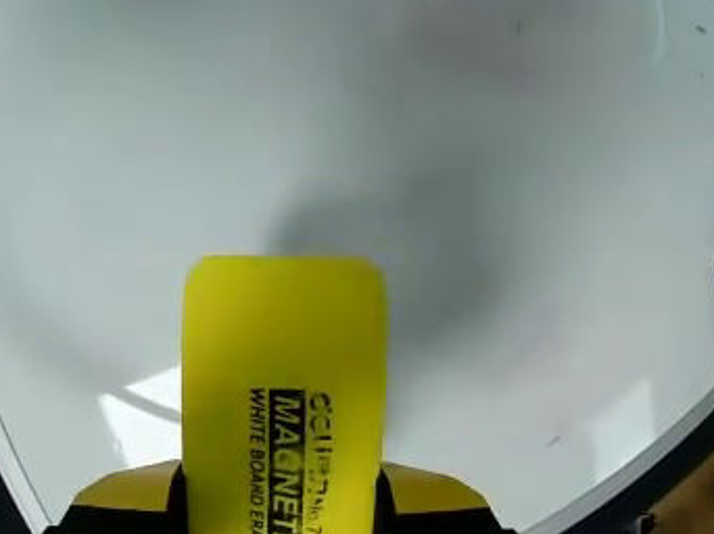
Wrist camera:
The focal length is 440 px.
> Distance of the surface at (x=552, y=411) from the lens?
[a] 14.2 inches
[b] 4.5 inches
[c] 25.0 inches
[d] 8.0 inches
d
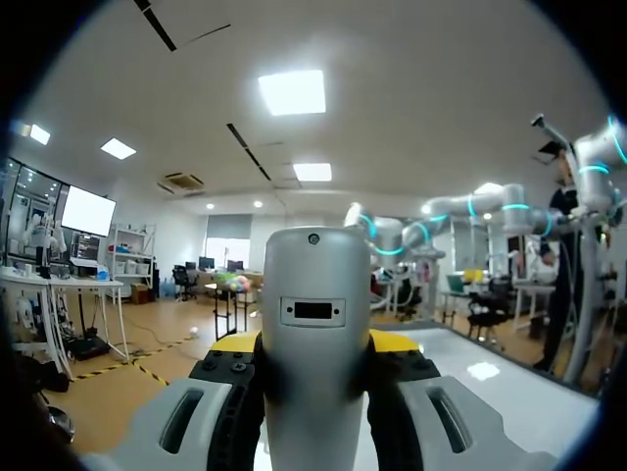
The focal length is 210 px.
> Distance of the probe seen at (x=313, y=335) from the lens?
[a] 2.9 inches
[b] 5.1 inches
a
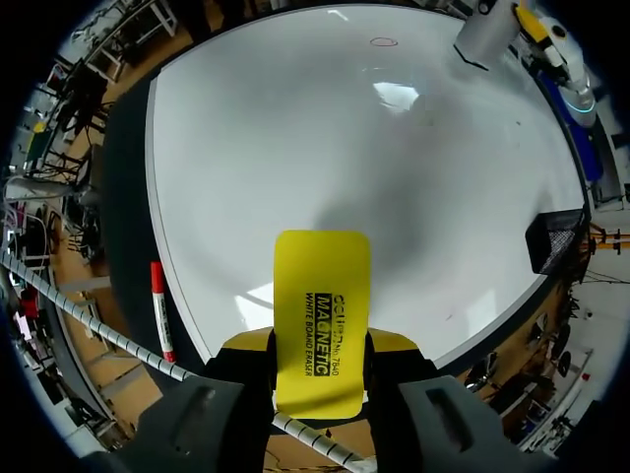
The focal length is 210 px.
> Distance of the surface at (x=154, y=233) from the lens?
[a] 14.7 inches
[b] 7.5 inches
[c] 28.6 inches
b
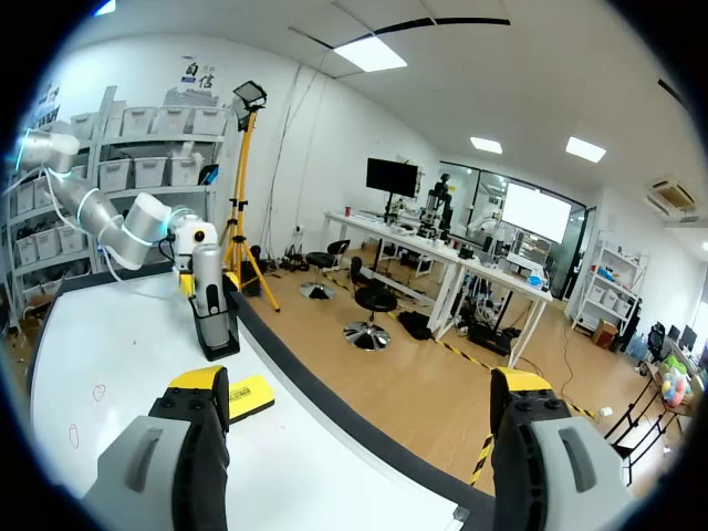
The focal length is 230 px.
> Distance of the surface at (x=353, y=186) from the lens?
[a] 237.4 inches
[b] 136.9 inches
b
